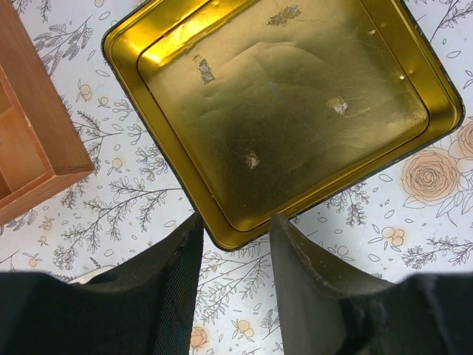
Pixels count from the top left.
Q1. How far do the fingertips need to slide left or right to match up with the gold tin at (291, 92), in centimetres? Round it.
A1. 4 centimetres to the right.

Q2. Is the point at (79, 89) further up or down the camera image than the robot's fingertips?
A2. The point at (79, 89) is further up in the camera image.

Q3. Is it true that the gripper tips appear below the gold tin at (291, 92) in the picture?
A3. Yes.

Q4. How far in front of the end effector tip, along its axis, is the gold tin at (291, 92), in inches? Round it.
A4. Something like 5 inches.

